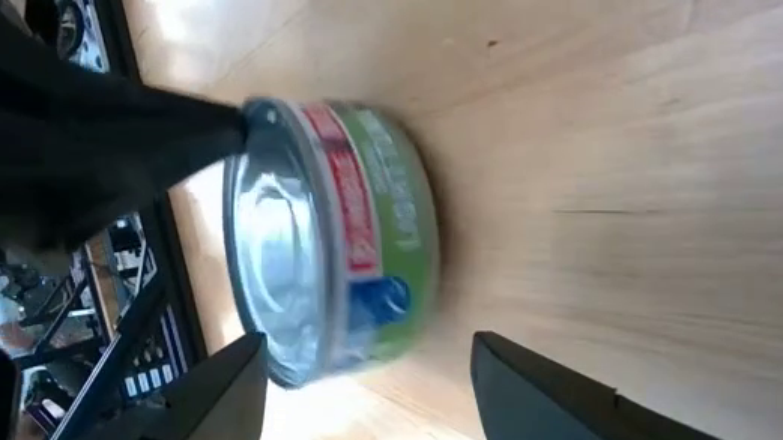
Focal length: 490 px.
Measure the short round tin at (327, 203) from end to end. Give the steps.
Actual size ≈ 7.2 cm
Edge pixels: (319, 103), (343, 372)
Size in pixels = √((343 - 319)² + (372 - 103)²) = 270 px
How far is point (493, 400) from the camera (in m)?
0.10
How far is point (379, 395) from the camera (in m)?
0.19
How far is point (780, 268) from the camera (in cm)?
7.4
